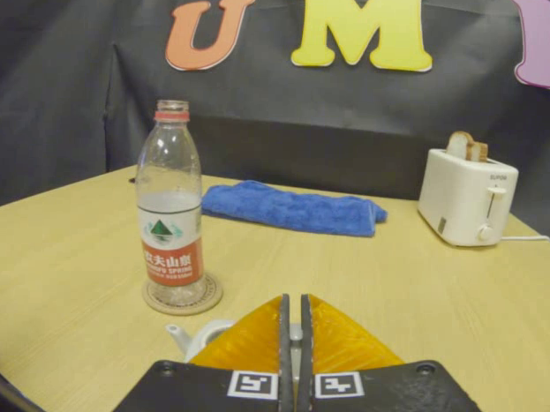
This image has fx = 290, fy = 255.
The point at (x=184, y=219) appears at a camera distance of 24.5 cm.
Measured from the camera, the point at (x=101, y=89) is 75.8 cm away.
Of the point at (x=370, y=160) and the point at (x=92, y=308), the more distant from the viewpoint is the point at (x=370, y=160).
